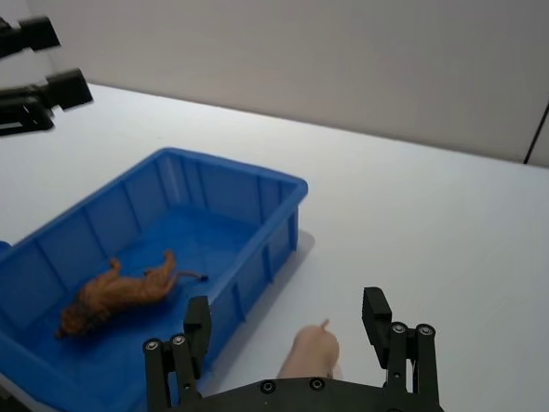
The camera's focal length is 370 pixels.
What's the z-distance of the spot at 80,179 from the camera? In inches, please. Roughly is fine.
20 inches

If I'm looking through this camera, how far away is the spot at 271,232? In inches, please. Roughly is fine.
11 inches

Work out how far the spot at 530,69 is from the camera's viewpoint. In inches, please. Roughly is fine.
16 inches

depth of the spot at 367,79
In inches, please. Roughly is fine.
20 inches

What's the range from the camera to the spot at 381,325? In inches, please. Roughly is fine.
6 inches

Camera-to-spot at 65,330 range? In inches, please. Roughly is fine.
11 inches

